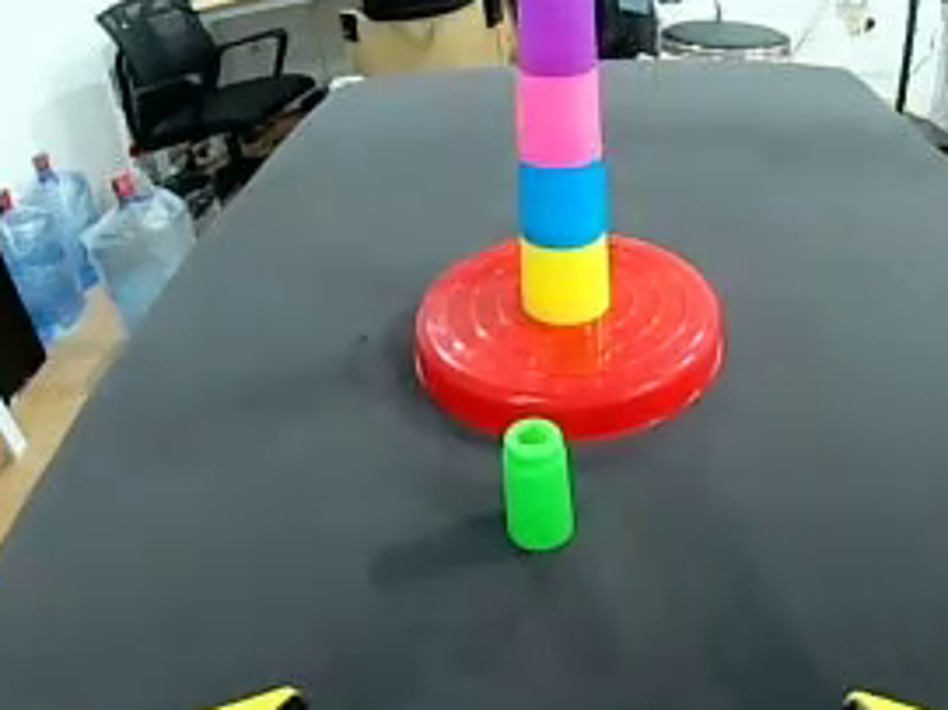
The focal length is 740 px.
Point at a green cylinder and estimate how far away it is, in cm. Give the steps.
Pixel: (540, 480)
Opposite edges: (533, 420), (541, 549)
Apparent size = sqrt((541 - 533)**2 + (549 - 420)**2) = 129 px
Physical size ~ 5.5 cm
Distance from the camera = focal length * physical size / apparent size = 740 * 5.5 / 129 = 31.6 cm
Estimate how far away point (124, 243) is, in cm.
154.8
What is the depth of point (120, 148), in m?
2.311
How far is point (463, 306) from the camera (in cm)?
41.2
